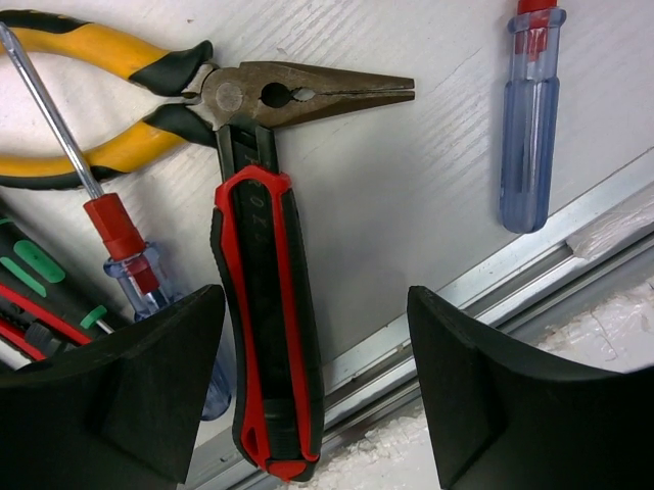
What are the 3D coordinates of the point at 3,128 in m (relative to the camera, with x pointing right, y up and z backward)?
(-0.121, 0.045, -0.146)

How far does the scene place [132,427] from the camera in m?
0.083

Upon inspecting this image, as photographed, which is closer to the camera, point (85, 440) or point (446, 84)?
point (85, 440)

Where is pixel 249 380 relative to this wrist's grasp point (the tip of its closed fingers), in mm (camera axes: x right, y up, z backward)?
(-26, -36, -10)

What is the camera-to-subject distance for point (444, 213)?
14.7 centimetres

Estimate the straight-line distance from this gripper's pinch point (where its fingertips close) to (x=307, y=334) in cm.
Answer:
1.6

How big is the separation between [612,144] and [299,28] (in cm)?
11.3

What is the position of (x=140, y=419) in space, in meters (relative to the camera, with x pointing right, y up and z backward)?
(-0.041, -0.037, -0.086)

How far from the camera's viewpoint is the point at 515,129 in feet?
0.425

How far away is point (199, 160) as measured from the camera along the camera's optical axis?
145 mm

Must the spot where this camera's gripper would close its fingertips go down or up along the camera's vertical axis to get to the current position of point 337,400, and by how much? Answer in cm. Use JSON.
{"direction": "down", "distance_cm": 5.2}

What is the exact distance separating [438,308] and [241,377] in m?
0.088

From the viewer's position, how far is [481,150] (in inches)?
5.45

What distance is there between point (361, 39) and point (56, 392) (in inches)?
4.91

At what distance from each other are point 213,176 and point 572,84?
127mm

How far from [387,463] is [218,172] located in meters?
0.149

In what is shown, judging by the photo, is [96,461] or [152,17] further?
[152,17]

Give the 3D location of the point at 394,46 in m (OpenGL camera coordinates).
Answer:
(0.021, 0.066, -0.129)

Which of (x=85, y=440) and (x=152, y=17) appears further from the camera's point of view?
(x=152, y=17)

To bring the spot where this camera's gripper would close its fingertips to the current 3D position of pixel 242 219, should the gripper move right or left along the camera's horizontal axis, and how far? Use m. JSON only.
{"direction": "left", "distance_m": 0.024}

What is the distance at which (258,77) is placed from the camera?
0.411 feet

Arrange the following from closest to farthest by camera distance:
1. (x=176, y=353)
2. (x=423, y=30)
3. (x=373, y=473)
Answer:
(x=176, y=353)
(x=423, y=30)
(x=373, y=473)

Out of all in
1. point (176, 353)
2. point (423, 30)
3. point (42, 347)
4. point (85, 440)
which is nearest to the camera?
point (85, 440)

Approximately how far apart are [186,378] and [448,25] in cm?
13.4

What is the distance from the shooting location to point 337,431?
186mm

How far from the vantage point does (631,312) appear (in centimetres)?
15.0

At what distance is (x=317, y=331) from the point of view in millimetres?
168
